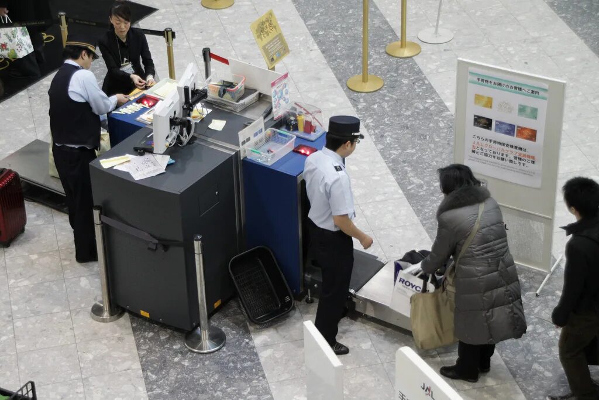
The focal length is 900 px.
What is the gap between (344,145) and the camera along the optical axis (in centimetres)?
554

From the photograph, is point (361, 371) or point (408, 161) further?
point (408, 161)

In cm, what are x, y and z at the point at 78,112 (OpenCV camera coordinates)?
(-157, -62, 639)

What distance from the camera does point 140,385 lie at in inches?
231

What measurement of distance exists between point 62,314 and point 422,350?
8.42ft

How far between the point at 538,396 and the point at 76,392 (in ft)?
9.68

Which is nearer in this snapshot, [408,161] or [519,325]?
[519,325]

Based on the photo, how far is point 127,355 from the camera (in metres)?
6.11

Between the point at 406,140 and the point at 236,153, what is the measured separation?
2.61 m

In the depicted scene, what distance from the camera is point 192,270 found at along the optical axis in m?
6.02

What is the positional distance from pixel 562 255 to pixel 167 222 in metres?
3.05

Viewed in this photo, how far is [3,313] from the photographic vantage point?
6.46 m

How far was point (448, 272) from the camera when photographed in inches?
220

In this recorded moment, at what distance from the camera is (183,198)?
569cm

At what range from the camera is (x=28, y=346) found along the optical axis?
6172 mm

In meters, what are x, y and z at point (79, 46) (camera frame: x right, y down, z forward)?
(-1.55, -1.08, 6.32)

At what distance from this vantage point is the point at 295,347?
614 cm

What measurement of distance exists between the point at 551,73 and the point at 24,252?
5.40 meters

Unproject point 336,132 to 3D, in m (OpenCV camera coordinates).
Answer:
(0.23, -0.42, 5.51)

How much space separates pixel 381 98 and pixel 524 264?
2.79m

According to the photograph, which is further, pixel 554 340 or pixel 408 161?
pixel 408 161
